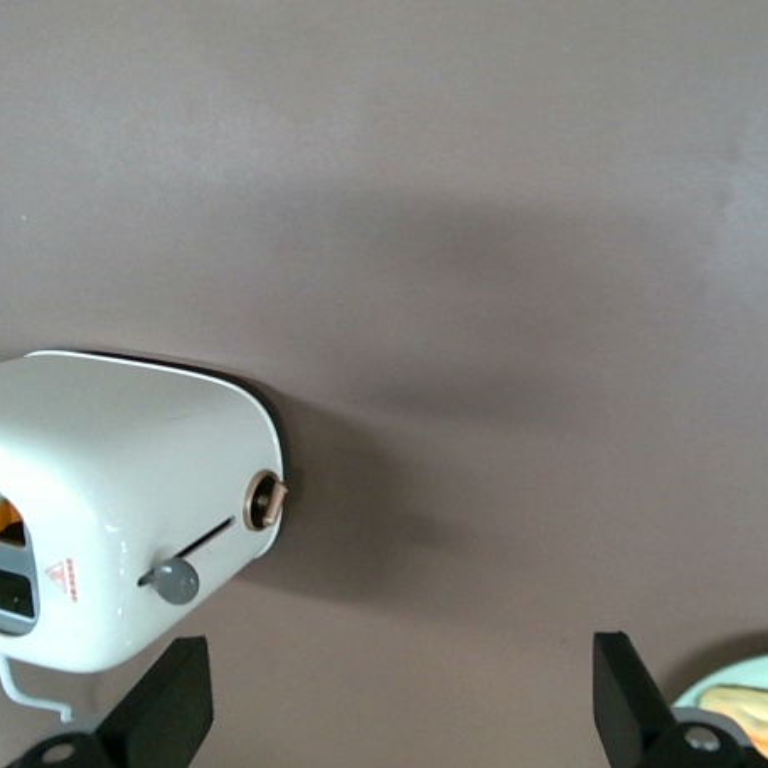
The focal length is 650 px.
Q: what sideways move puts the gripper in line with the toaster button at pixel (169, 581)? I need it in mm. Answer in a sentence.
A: The lateral offset of the toaster button at pixel (169, 581) from the gripper fingertips is 129mm left.
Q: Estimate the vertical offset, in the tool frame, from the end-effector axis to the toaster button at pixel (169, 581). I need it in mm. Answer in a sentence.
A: The up/down move of the end effector in its own frame that lines it up with the toaster button at pixel (169, 581) is 54mm down.
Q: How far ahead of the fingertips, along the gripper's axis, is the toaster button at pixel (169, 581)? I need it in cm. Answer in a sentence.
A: Along where the gripper points, the separation between its tips and the toaster button at pixel (169, 581) is 15.7cm.
